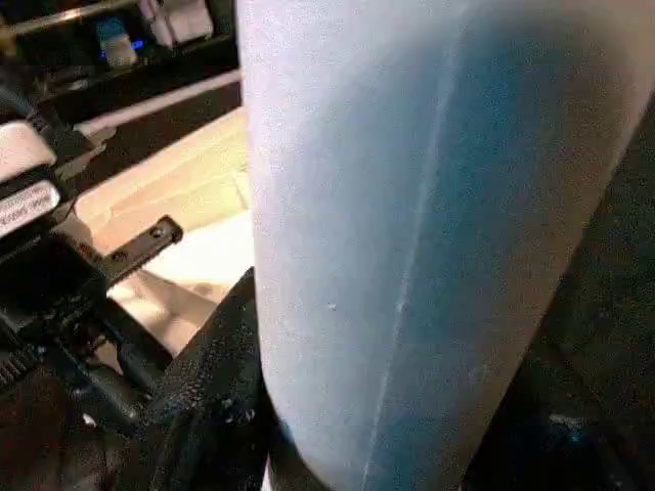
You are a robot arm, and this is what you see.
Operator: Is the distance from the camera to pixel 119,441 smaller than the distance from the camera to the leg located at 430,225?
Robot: no
